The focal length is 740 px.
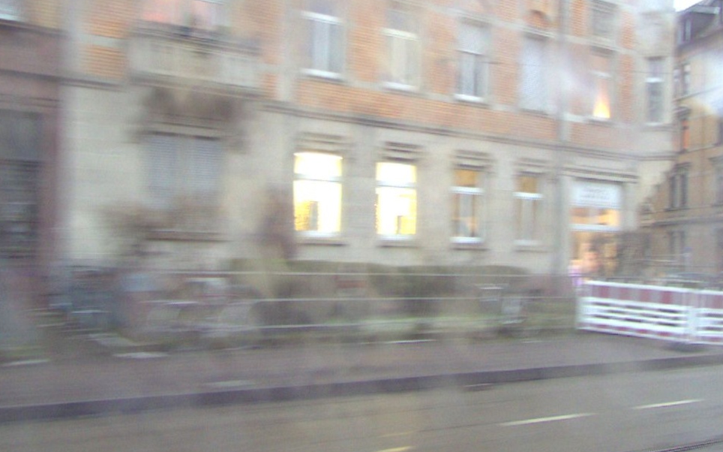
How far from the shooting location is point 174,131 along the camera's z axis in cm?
1699

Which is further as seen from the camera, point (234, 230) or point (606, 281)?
point (234, 230)

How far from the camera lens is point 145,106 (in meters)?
16.5

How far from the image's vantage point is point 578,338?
14886 millimetres

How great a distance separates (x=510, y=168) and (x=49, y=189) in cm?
1318

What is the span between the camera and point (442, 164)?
69.4 feet

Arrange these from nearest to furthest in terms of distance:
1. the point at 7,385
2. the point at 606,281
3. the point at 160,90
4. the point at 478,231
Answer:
the point at 7,385
the point at 606,281
the point at 160,90
the point at 478,231

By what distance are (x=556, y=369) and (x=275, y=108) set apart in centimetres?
887

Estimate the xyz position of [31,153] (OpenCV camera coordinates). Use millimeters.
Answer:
(-7851, -1660, 17385)

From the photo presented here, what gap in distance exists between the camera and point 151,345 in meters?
10.5

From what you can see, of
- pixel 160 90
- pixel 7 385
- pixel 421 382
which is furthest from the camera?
pixel 160 90

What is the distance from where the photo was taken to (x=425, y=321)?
545 inches

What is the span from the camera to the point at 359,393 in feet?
30.6

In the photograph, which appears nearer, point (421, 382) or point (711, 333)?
point (421, 382)

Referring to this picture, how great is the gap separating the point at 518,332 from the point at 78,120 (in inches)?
402

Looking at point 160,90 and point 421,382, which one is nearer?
point 421,382

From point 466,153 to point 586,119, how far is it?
5.03 meters

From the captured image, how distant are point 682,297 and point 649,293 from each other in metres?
0.61

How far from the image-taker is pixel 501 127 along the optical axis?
73.6 feet

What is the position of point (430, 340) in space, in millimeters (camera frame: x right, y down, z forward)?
(1187, 1914, 12864)

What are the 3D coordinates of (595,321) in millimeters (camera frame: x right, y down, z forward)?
(4671, 1845, 14934)

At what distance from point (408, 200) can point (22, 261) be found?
12.8 m

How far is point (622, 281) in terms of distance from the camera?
14623 mm
